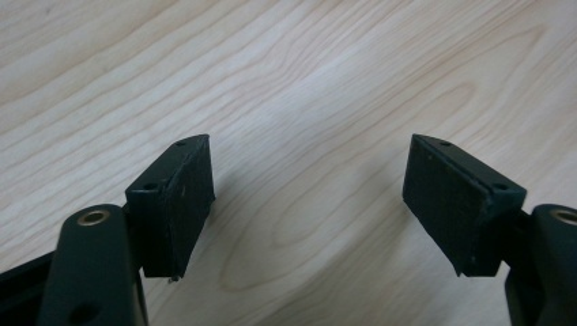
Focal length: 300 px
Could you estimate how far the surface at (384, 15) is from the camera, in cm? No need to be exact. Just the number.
14

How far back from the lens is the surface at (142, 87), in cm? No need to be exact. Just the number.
12

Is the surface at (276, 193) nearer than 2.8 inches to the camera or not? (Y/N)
N

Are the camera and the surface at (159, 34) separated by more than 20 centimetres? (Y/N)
N

